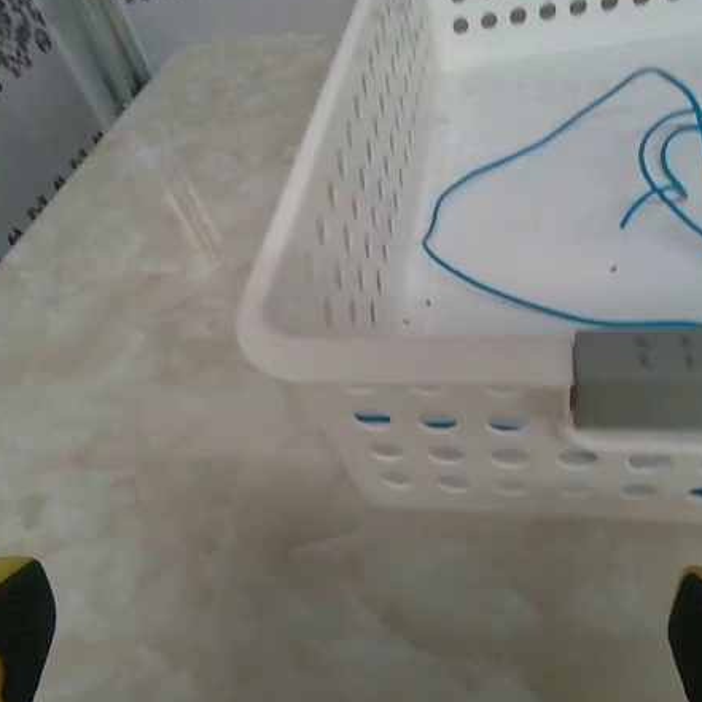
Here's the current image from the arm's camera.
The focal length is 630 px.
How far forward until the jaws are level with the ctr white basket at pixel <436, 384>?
approx. 1.0 in

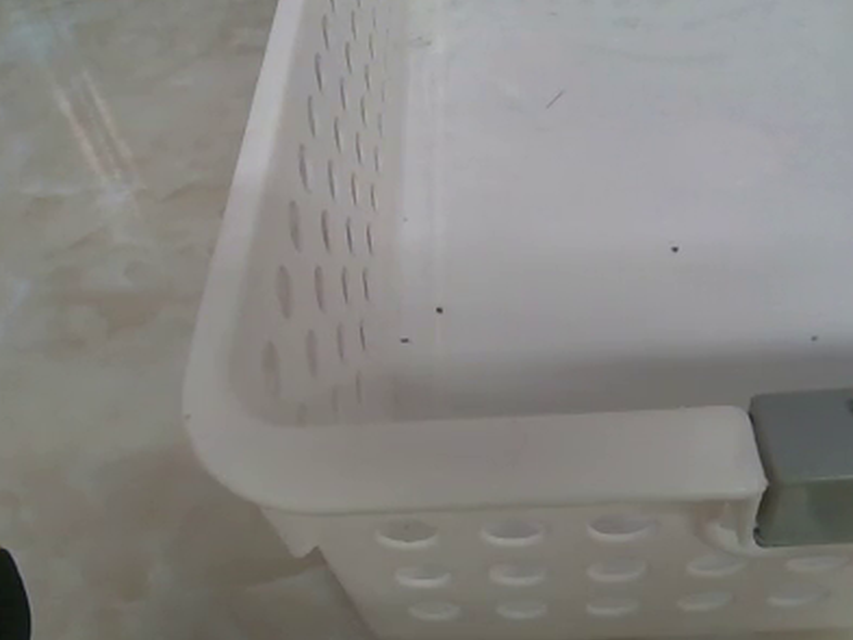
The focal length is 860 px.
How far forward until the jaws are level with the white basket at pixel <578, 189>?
approx. 6.2 in

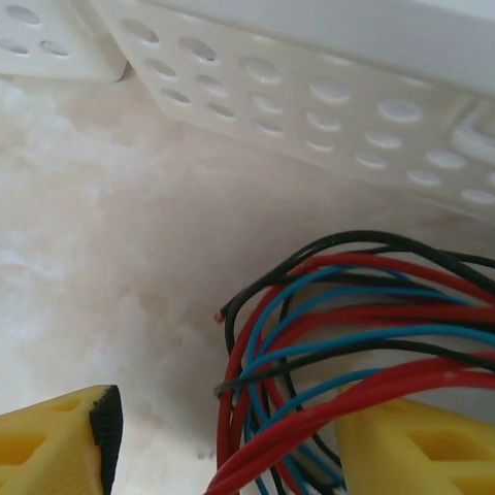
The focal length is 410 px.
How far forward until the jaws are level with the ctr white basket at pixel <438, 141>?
approx. 0.7 in

